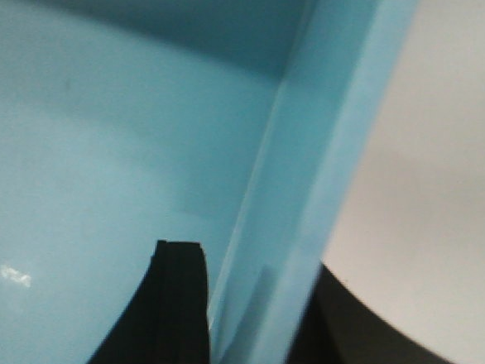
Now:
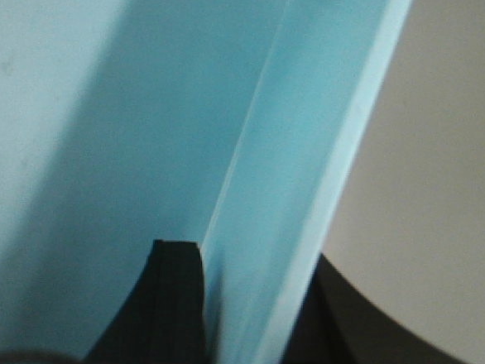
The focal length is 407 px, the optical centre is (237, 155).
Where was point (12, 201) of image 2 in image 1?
[138, 187]
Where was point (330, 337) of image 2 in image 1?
on the gripper
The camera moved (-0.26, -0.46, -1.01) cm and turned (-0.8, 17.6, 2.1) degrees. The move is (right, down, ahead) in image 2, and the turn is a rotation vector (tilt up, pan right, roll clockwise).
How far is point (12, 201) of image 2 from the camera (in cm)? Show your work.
Match in image 1: (138, 187)
Lens distortion: small
With the camera's turn undone = (138, 187) rotated by (0.8, -17.6, -2.1) degrees = (-9, 192)
Parallax in x = -9 − 12 = -21 px
Pixels from centre = -9 − 237 = -246 px
Depth = (focal length × move right − pixels from centre × move ahead) / parallax = (407 × (-0.26) − (-246) × (-1.01)) / (-21) = (-105.82 − 248.46) / (-21) = -354.28 / (-21) = 16.9 cm
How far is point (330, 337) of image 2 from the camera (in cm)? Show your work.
Match in image 1: it moves with the camera, so can't triangulate
Estimated depth ≈ 7.3 cm
